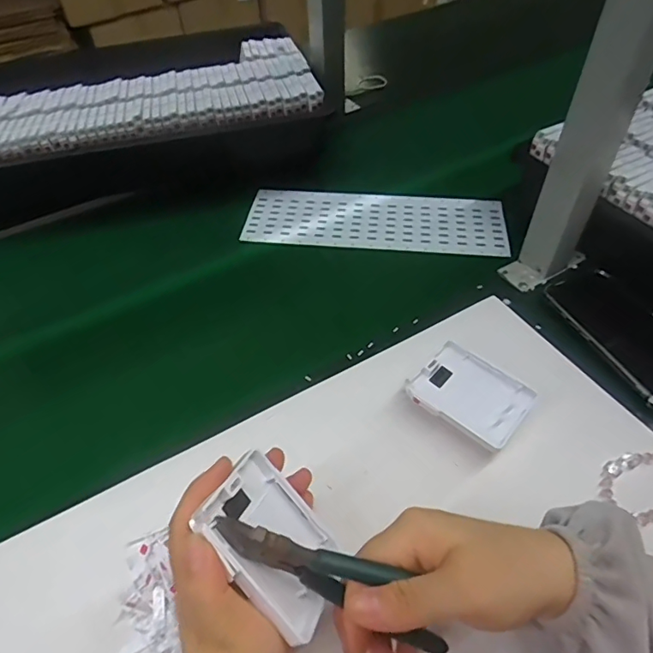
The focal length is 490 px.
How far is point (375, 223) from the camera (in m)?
0.626
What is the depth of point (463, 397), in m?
0.405
